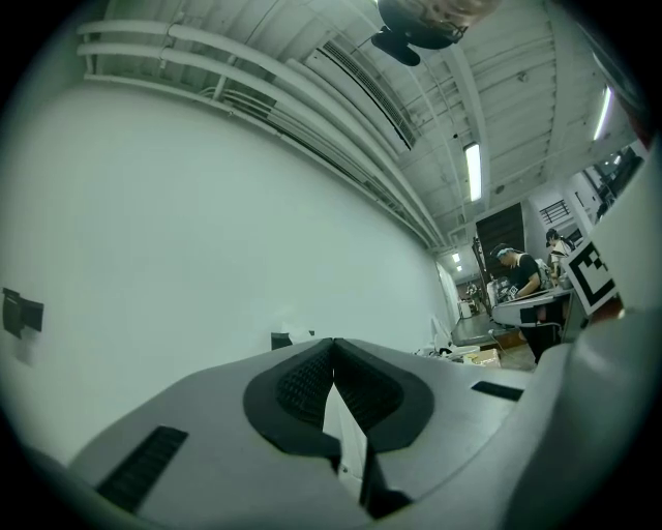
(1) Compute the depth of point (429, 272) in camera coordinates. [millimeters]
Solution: About 3169 millimeters.
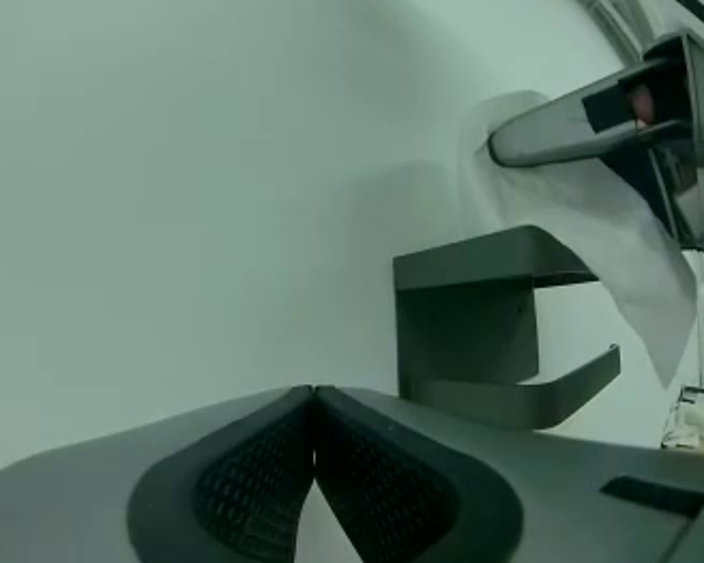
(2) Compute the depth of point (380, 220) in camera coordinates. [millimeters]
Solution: About 202 millimeters.
